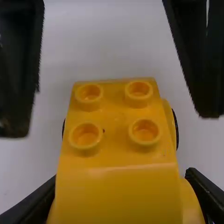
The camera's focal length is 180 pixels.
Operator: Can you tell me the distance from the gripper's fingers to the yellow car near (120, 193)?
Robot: Approximately 4.3 centimeters.
